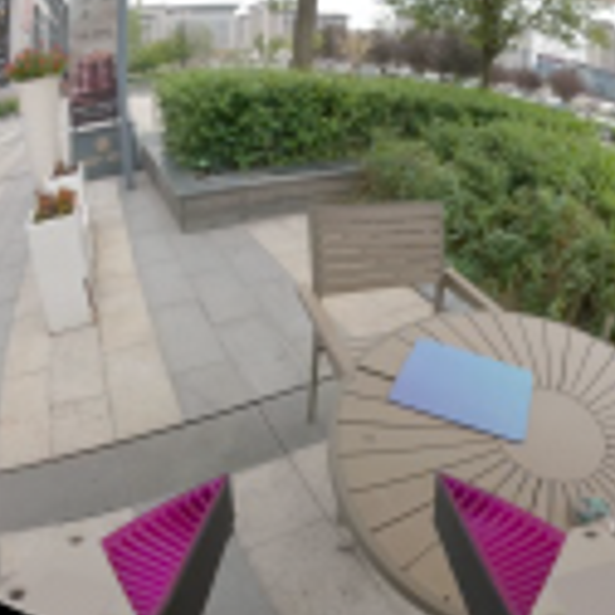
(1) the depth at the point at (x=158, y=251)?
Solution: 116.4 inches
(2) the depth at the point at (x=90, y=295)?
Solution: 84.1 inches
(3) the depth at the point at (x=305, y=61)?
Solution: 171.6 inches
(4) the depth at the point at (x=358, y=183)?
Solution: 144.7 inches
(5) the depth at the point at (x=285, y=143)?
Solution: 138.2 inches
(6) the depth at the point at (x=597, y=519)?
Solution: 18.9 inches
